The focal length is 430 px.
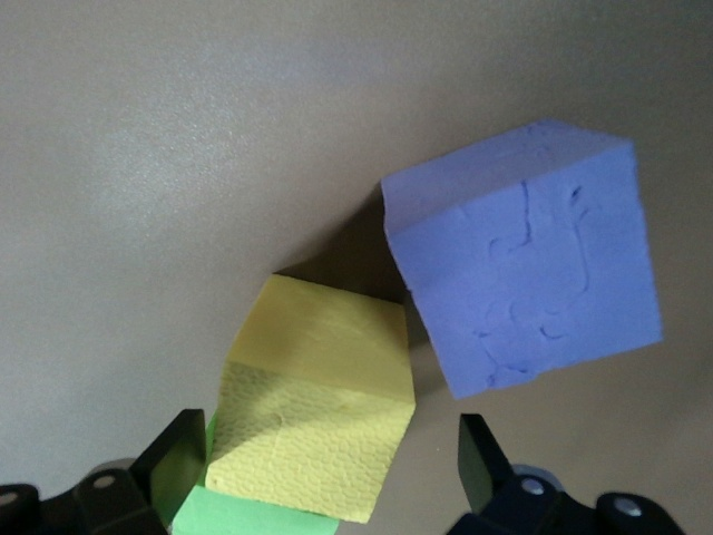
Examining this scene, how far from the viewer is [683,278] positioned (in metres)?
0.17

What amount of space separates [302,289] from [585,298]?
0.339 ft

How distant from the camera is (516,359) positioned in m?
0.12

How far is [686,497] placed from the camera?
0.751 ft

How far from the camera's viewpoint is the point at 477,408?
20.9 cm

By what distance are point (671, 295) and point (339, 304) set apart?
139 mm

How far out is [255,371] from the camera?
0.13 meters

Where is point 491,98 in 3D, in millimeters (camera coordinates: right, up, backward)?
(46, 60, -150)

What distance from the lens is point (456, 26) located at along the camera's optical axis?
0.14 meters

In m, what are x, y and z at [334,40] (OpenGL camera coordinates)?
(-0.008, 0.078, -0.144)

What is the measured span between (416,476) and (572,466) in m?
0.08

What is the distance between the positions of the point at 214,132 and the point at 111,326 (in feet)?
0.35

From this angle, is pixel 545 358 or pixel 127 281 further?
pixel 127 281

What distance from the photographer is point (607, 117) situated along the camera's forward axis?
0.494ft

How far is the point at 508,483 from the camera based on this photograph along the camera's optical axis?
0.11 m

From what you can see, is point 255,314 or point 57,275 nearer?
point 255,314

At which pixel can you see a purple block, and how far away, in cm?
(524, 255), 11.0 cm

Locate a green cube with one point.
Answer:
(251, 515)
